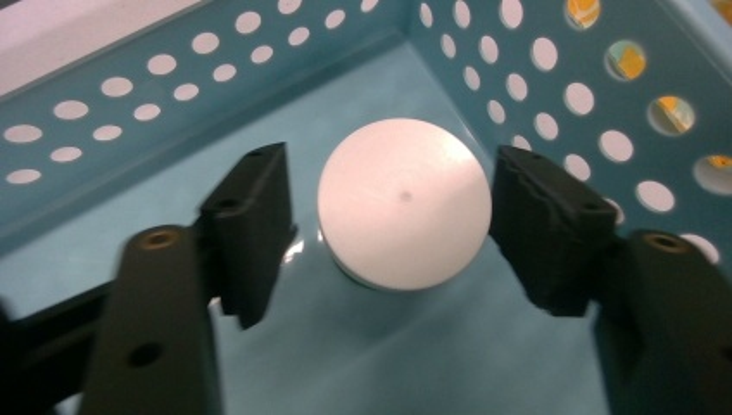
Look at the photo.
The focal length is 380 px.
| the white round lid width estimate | 40 millimeters |
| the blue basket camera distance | 127 millimeters |
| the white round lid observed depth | 85 millimeters |
